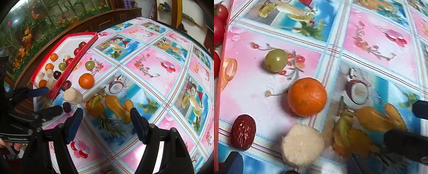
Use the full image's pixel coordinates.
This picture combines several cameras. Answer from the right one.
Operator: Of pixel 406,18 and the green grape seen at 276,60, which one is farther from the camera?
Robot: Pixel 406,18
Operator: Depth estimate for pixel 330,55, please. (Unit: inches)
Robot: Approximately 8.8 in
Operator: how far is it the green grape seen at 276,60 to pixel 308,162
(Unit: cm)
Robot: Approximately 10.5 cm
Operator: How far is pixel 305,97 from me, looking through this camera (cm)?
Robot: Approximately 15.3 cm
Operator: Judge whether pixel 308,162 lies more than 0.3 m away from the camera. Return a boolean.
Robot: False
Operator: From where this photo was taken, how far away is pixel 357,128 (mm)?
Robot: Approximately 179 mm
